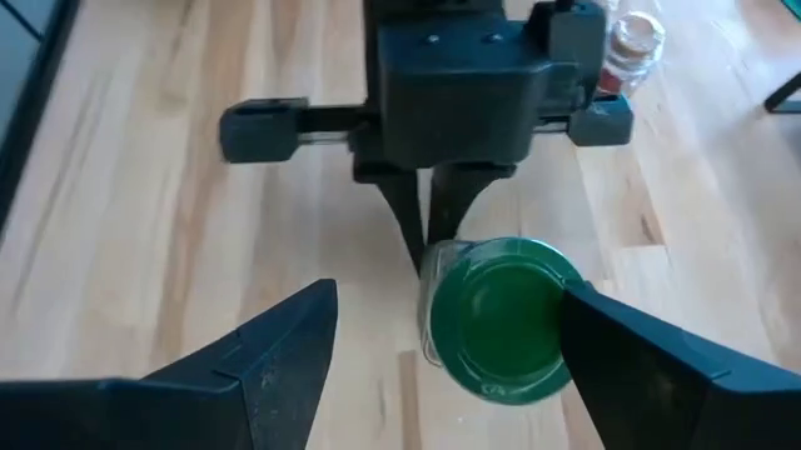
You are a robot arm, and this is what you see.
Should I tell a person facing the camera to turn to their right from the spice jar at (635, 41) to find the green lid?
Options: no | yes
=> yes
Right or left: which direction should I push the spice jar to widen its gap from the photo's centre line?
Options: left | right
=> right
